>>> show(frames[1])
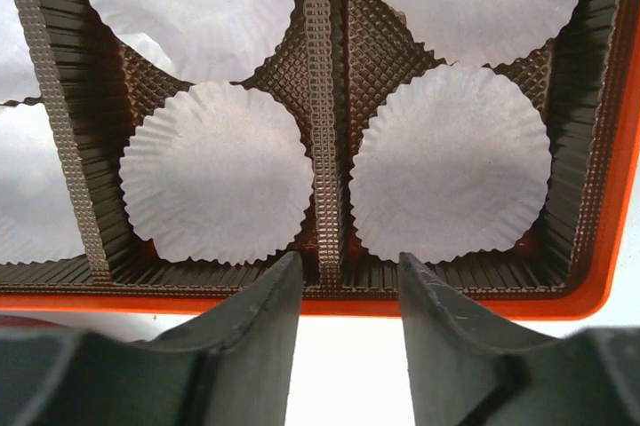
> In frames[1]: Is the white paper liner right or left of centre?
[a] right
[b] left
a
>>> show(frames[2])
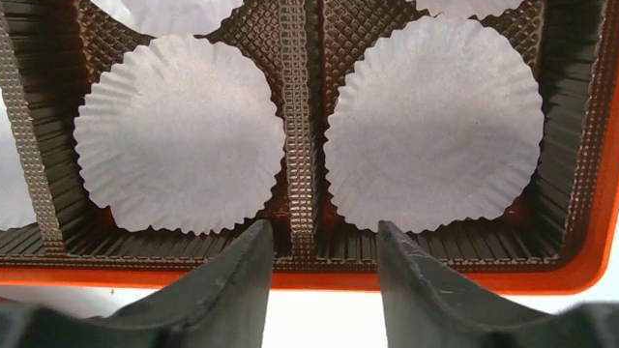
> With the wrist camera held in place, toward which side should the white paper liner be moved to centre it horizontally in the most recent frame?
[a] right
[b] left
b
